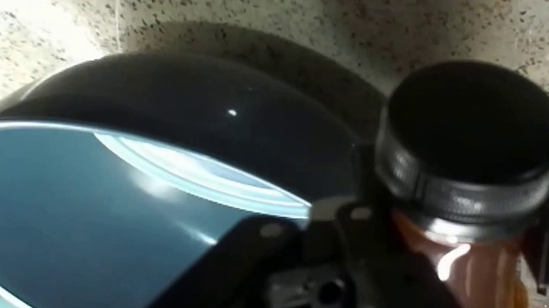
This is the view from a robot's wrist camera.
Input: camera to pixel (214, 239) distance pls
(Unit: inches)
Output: 16.9 inches or so.
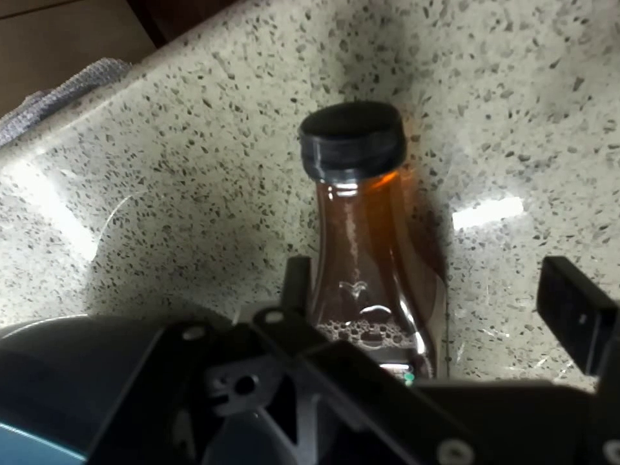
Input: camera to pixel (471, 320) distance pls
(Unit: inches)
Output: 10.0 inches or so.
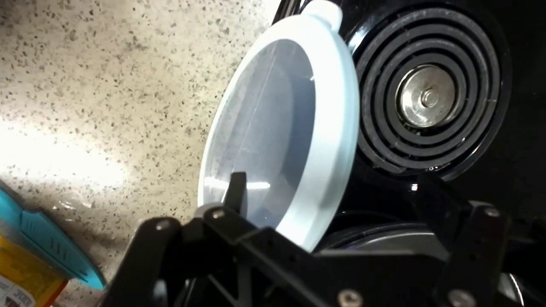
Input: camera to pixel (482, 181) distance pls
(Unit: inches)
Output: 13.6 inches or so.
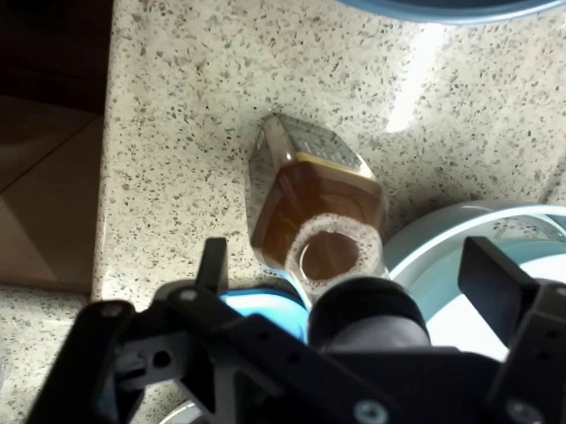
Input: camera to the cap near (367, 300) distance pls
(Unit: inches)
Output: 5.7 inches or so.
